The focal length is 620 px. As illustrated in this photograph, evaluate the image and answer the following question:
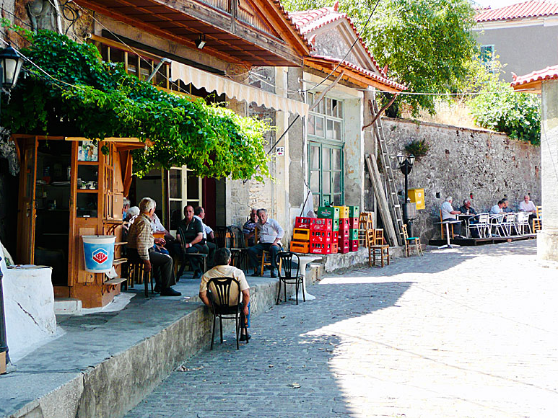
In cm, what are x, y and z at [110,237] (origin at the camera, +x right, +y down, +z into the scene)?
(-189, 32, 691)

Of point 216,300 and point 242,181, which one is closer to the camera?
point 216,300

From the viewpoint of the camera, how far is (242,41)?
35.8 ft

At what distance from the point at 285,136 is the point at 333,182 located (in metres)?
3.58

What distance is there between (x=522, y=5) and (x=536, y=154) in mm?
11494

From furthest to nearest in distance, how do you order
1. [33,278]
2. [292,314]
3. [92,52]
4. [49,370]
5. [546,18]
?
[546,18] → [292,314] → [92,52] → [33,278] → [49,370]

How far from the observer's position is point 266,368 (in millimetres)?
6179

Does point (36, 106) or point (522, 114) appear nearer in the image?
point (36, 106)

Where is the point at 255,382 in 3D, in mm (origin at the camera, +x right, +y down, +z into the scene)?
(-212, 1596, 5686)

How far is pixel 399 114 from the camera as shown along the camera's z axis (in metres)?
21.6

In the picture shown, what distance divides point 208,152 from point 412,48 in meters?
15.4

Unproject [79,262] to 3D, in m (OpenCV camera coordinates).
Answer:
(-2.23, 0.60, 6.87)

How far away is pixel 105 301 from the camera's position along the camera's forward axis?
717 cm

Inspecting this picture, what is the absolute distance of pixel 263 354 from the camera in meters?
6.76

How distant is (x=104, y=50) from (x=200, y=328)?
15.7ft

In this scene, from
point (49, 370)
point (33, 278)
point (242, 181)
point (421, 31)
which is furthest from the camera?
point (421, 31)

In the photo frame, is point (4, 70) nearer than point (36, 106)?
Yes

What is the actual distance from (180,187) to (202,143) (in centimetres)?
491

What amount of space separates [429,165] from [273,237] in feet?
34.8

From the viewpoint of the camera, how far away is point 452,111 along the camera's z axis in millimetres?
27284

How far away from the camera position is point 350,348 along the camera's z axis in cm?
689

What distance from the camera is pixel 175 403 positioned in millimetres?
5182

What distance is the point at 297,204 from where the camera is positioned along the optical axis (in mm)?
14120
